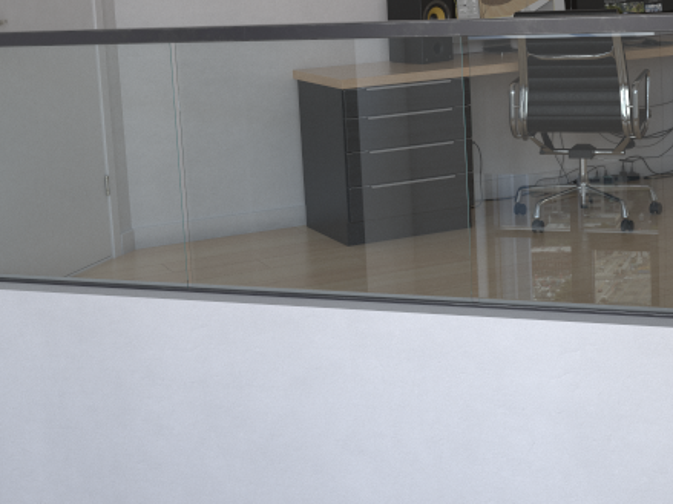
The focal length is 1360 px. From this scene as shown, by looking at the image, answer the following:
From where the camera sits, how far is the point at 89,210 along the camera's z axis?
474 cm

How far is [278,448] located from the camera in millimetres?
4556

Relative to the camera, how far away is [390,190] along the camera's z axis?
4.30 m

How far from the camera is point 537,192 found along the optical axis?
4.12 meters

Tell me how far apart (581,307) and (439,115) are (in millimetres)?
727

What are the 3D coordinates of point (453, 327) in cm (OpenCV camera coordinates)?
(36, 23, 421)

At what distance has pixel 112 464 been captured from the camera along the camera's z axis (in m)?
4.83

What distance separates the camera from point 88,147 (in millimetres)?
4686

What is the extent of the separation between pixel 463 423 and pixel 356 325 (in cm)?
45

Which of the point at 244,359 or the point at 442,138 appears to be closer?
the point at 442,138

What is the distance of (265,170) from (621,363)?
1.29 m

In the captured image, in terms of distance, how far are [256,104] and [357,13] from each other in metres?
2.18

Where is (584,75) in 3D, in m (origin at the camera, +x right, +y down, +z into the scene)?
(0.73, -0.52, 3.97)

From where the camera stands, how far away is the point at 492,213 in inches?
165

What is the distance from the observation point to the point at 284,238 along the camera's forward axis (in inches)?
176

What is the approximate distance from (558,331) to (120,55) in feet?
5.65

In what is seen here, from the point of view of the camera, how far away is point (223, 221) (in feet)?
14.9

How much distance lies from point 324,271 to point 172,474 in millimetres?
913

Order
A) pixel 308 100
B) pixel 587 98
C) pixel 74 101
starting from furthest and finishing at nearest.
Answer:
pixel 74 101, pixel 308 100, pixel 587 98

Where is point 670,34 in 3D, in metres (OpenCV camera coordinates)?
(0.96, -0.62, 3.85)

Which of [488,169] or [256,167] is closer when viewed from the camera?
[488,169]

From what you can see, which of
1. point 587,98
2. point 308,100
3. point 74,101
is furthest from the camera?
point 74,101

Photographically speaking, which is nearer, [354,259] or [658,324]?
[658,324]
